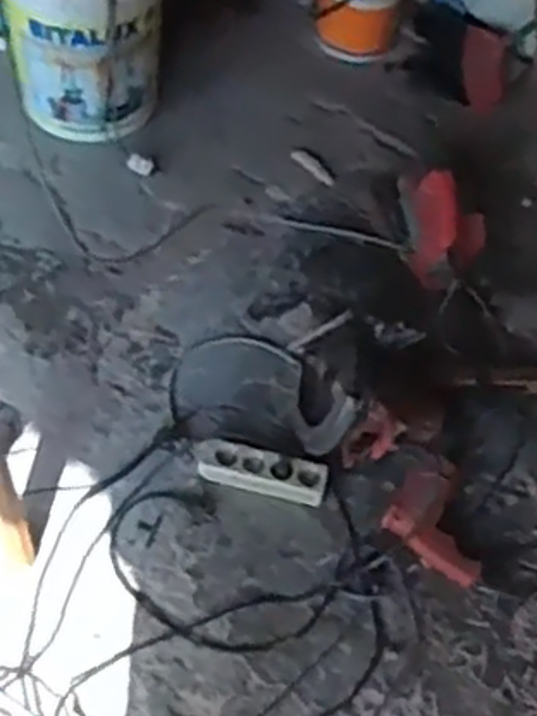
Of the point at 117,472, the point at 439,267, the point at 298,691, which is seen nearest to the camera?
the point at 298,691

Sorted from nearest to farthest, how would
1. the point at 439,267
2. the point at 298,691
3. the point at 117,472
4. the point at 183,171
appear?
the point at 298,691
the point at 117,472
the point at 439,267
the point at 183,171

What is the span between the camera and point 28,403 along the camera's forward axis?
1638 millimetres

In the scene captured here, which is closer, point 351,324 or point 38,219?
point 351,324

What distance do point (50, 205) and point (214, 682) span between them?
961mm

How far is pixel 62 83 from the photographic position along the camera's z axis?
1.953m

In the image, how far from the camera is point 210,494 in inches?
62.08

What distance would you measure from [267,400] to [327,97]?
78.1cm

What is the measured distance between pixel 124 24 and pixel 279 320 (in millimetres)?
576

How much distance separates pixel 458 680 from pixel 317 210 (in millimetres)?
965

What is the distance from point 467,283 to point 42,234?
0.777 m

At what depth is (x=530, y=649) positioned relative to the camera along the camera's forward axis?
1.488m

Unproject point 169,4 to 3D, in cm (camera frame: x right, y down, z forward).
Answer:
(-19.5, -68.8, 213.6)

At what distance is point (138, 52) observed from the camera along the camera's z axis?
1.928m

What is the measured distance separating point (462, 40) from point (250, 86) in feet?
1.518

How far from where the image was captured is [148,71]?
198.9cm

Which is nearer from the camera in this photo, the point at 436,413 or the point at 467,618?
the point at 467,618

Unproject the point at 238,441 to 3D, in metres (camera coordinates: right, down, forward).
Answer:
(-0.047, 0.132, 1.618)

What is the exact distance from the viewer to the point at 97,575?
4.879 feet

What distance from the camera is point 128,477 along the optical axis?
157.5 cm

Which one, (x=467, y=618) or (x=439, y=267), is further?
(x=439, y=267)

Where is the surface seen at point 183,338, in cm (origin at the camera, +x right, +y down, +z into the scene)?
(-14.5, -3.1, 178.9)

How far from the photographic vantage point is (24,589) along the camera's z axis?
4.831 ft
